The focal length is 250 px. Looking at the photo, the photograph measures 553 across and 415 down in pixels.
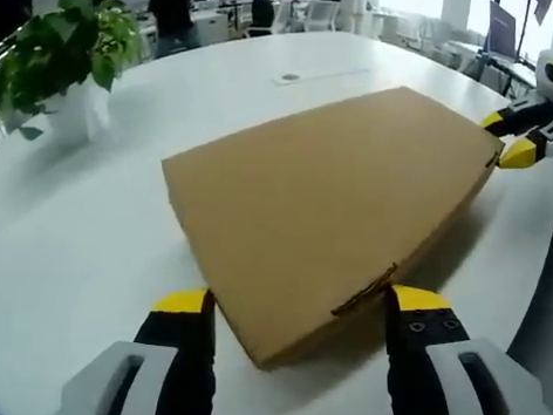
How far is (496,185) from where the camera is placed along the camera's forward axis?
0.258 metres

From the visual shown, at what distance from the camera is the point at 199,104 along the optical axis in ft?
1.441

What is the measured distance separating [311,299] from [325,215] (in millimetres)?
48

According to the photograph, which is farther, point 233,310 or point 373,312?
point 373,312

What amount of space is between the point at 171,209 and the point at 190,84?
406 mm

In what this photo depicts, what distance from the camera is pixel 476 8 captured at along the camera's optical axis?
215.5cm

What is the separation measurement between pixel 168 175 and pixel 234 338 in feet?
0.431

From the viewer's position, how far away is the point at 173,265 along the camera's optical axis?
0.714ft

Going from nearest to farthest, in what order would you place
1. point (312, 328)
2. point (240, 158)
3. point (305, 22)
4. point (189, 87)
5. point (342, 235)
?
point (312, 328) < point (342, 235) < point (240, 158) < point (189, 87) < point (305, 22)

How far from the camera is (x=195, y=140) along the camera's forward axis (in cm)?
35.4

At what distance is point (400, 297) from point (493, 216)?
0.840 feet

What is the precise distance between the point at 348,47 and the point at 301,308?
941 millimetres

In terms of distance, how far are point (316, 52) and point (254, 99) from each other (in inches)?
16.90

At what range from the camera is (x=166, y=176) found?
16.1 centimetres

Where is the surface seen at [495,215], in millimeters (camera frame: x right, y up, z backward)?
(276, -19, -226)

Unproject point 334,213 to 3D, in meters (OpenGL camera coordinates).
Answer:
(0.031, -0.004, -0.130)

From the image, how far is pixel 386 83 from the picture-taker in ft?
1.628

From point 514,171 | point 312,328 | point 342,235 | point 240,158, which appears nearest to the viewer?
point 312,328

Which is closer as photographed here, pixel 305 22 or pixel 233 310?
pixel 233 310

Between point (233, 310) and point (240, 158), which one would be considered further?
point (240, 158)

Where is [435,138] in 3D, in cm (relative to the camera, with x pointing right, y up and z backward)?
(13.5, 5.6, -17.5)

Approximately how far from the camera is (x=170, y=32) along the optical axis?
186.6 cm

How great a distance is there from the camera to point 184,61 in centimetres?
69.8
